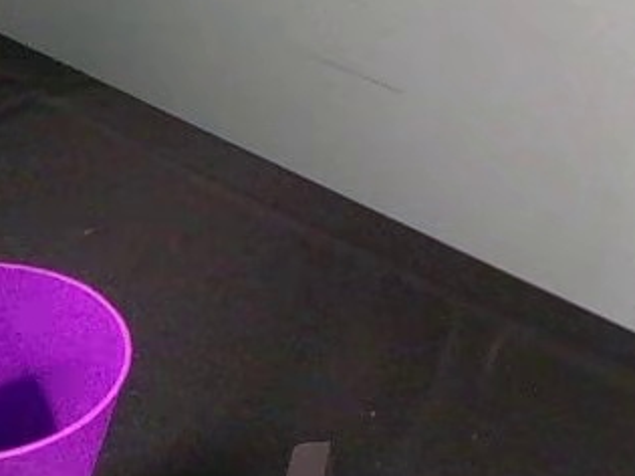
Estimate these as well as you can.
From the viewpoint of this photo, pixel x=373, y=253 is 41.0 cm away.
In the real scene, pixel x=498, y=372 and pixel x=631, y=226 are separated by 38.9 cm, point to point.
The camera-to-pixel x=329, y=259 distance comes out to 39.8 cm.
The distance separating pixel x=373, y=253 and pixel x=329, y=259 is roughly 2.6 cm.
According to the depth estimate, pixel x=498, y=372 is 35.7 cm from the camera.
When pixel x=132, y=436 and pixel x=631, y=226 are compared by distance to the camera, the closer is pixel x=132, y=436.
